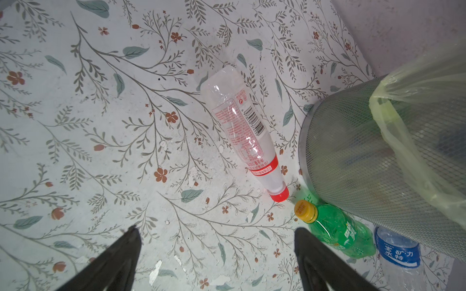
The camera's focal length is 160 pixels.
Determine whether the yellow cap @ (304, 208) or the white bottle @ (225, 92) is closer to the gripper's fingertip. Reply in plain English. That would be the white bottle.
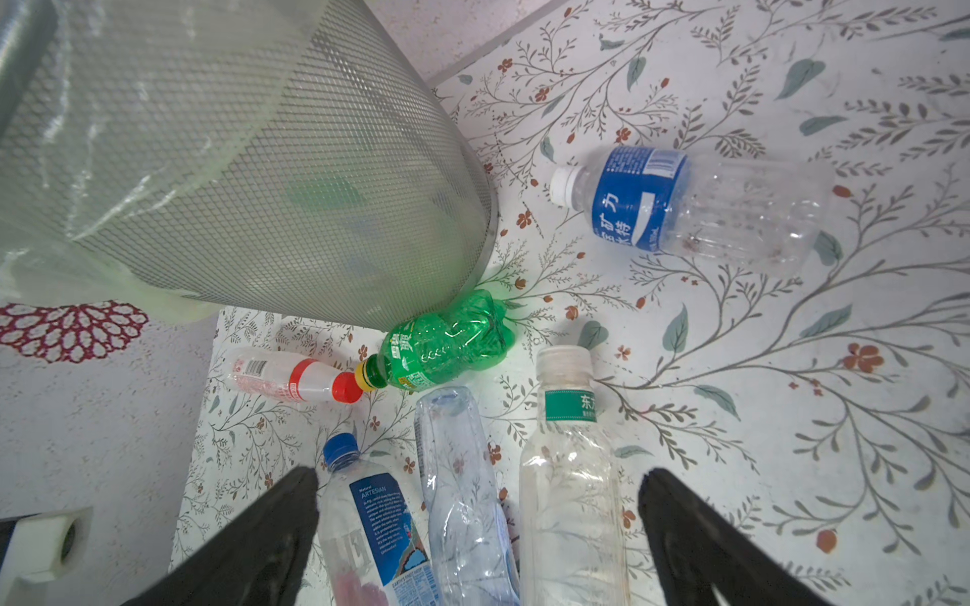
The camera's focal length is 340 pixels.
Determine whether the green bottle @ (456, 339) or the red cap @ (348, 392) is closer to the gripper's fingertip. Reply in plain English. That would be the green bottle.
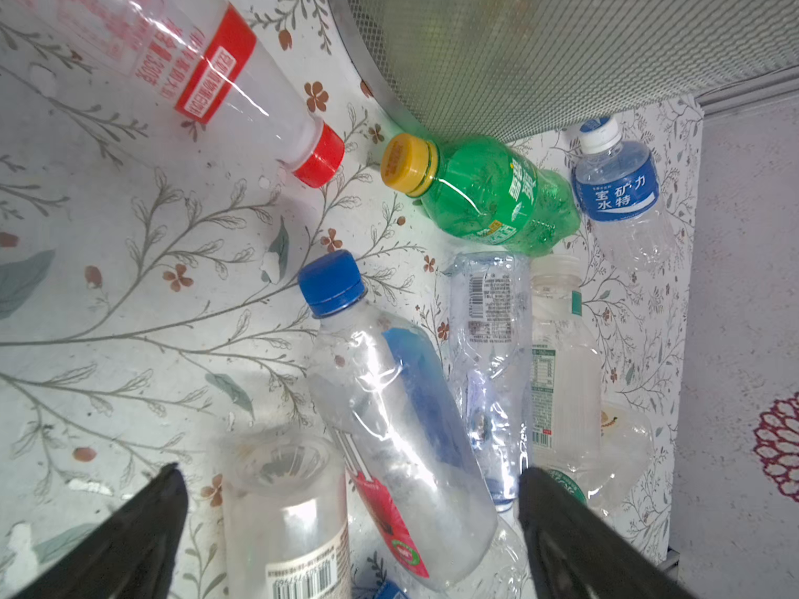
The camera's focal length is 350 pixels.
Determine whether the blue cap @ (331, 286) or the green bottle @ (489, 196) is closer to the gripper's fingertip. Reply in plain English. That would be the blue cap.
